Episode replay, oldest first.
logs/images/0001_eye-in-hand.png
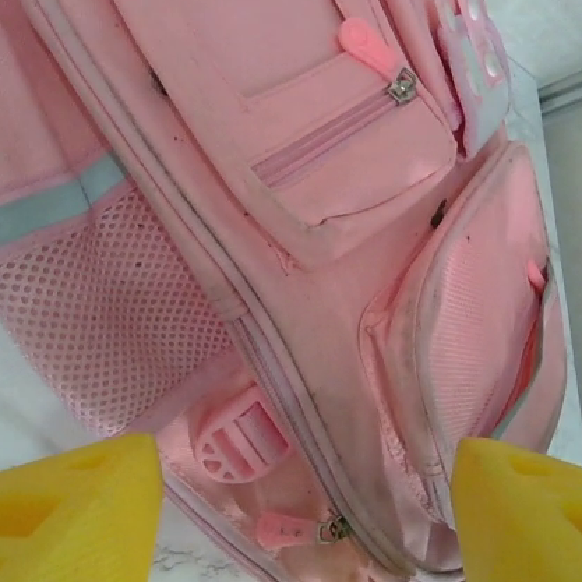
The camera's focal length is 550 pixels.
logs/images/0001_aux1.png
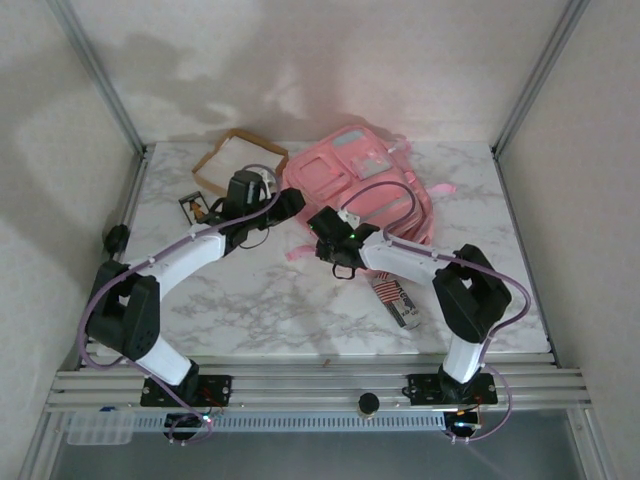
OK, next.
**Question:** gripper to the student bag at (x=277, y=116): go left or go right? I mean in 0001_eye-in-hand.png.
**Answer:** Left

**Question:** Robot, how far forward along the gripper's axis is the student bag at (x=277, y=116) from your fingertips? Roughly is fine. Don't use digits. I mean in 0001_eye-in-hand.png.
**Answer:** One hundred seventeen millimetres

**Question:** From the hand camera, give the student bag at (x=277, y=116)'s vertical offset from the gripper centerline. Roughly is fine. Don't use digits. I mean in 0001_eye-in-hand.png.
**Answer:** Thirty-five millimetres up

